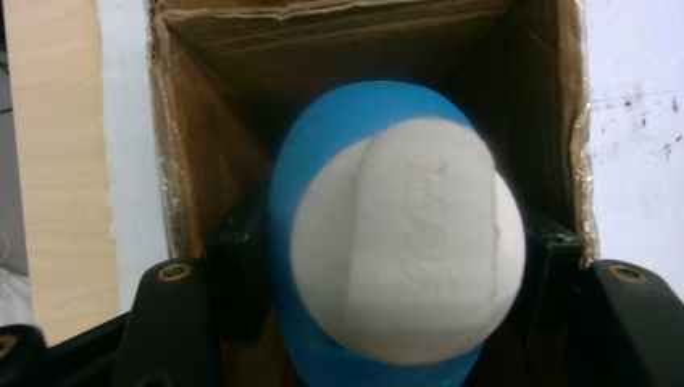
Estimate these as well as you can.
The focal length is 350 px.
Prompt: hey which is further back, the spot at pixel (62, 207) or the spot at pixel (178, 181)
Reply in plain English.
Response: Out of the spot at pixel (62, 207) and the spot at pixel (178, 181), the one further from the camera is the spot at pixel (62, 207).

Prompt: Between the spot at pixel (75, 78) and the spot at pixel (181, 253), which is at greater depth? Reply in plain English.
Response: Between the spot at pixel (75, 78) and the spot at pixel (181, 253), the object deeper in the scene is the spot at pixel (75, 78).

Prompt: Give an estimate of the distance between the spot at pixel (75, 78) and the spot at pixel (178, 181). Reply in plain English.
Response: Between the spot at pixel (75, 78) and the spot at pixel (178, 181), the distance is 275 mm.

Prompt: What is the Euclidean distance between the spot at pixel (62, 207) and the spot at pixel (213, 97)? Reply in plain English.
Response: The real-world distance between the spot at pixel (62, 207) and the spot at pixel (213, 97) is approximately 259 mm.

Prompt: what is distance of the spot at pixel (213, 97) to the camera
Reply in plain English.
Response: The spot at pixel (213, 97) lies at roughly 90 mm from the camera.

Prompt: How far is the spot at pixel (644, 178) from the spot at pixel (365, 60)? Reply in plain English.
Response: The direct distance between the spot at pixel (644, 178) and the spot at pixel (365, 60) works out to 248 mm.

Prompt: Camera distance of the spot at pixel (365, 60)? Reply in plain English.
Response: Measured from the camera, the spot at pixel (365, 60) is 97 mm away.

Prompt: Can you tell if the spot at pixel (644, 178) is more than 100 mm away from the camera?
Response: Yes

